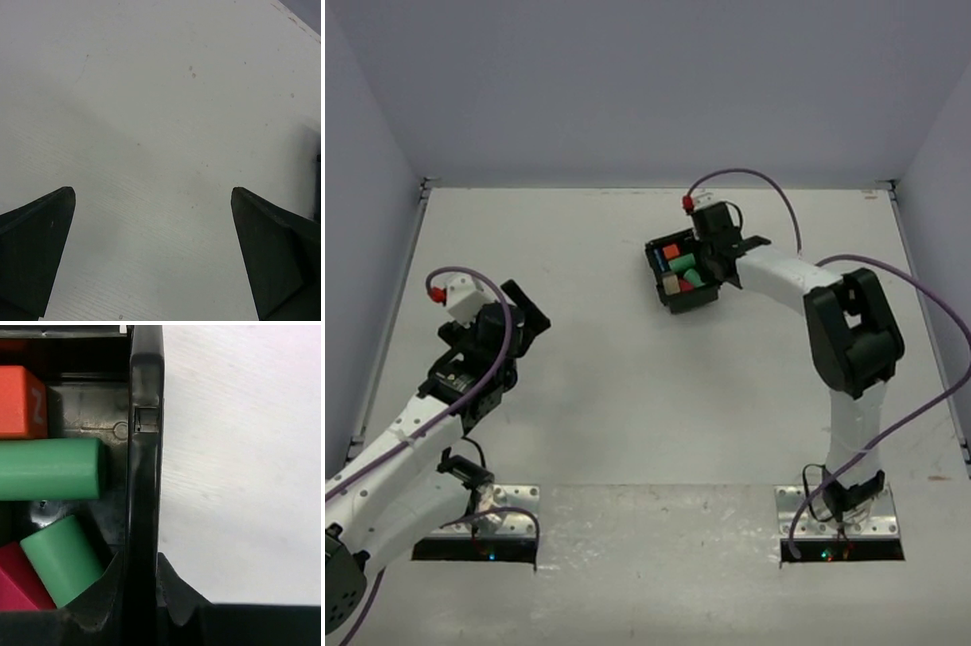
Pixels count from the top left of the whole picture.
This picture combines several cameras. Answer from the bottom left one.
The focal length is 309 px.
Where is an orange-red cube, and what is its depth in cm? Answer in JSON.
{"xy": [0, 400], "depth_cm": 16.1}
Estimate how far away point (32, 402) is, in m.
0.17
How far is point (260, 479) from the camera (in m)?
0.21
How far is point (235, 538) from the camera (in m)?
0.21
